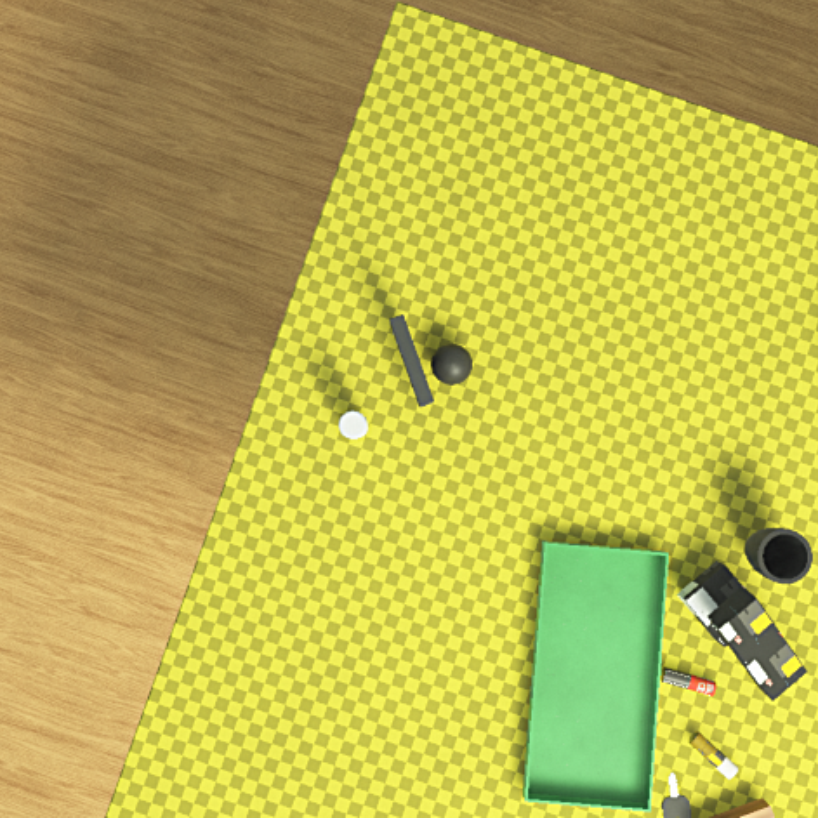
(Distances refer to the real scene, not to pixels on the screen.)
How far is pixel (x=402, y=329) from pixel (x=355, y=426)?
3.9 inches

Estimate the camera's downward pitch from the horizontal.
89°

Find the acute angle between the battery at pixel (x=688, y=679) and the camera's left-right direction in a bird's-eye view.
16°

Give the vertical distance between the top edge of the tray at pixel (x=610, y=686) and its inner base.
0.8 inches

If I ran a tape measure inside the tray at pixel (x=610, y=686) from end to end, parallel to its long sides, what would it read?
9.2 inches

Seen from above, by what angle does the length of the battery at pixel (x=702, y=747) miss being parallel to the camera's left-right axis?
42°

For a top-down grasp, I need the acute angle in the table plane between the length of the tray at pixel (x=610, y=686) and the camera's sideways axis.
85°

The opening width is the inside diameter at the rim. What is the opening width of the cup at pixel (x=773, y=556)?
1.6 inches

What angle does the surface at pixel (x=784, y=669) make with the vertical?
59°

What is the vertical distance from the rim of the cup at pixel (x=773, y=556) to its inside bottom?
2.9 inches

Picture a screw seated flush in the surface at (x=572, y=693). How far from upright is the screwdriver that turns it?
0°

